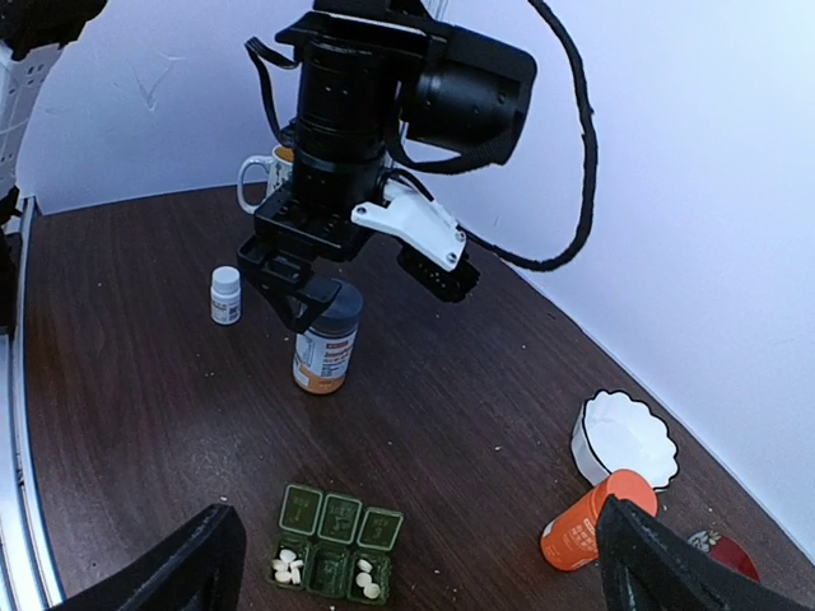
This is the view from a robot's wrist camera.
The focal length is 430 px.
| gap fingertips the orange-labelled bottle | 28.7 cm |
| the cap at [224, 276] horizontal side vs hand | left |
| the cap at [224, 276] depth along approach from the jaw tips | 33.1 cm |
